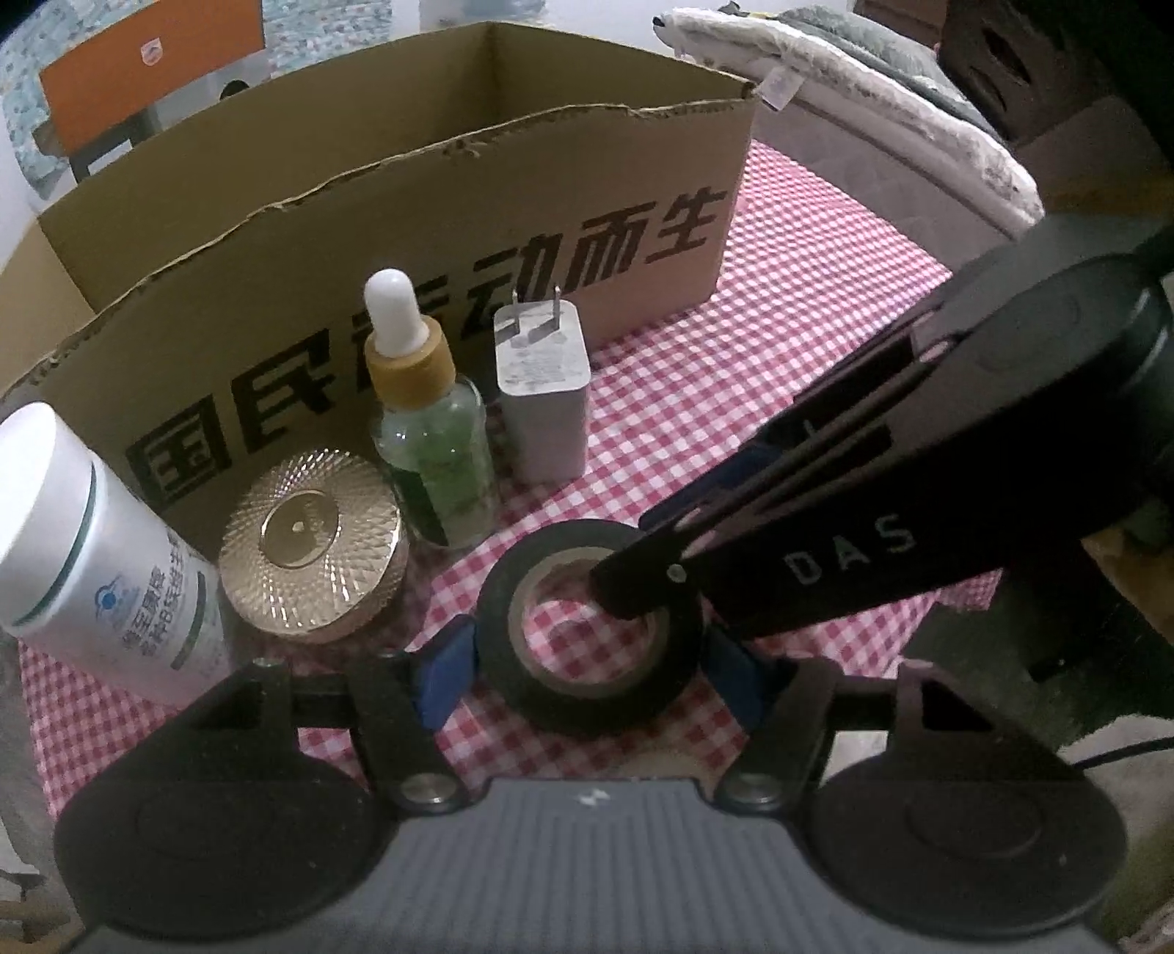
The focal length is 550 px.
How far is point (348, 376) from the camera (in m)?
0.152
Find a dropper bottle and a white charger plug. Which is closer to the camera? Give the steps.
Dropper bottle: at (434, 441), depth ≈ 12.9 cm
White charger plug: at (544, 397), depth ≈ 15.3 cm
Compare the depths: 12.9 < 15.3
Closer to the camera: dropper bottle
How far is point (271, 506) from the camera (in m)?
0.130
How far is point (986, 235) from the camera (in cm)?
41.3
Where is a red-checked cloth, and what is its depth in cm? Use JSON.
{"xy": [771, 353], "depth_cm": 22.7}
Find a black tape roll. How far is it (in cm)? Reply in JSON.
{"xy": [588, 661], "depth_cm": 15.7}
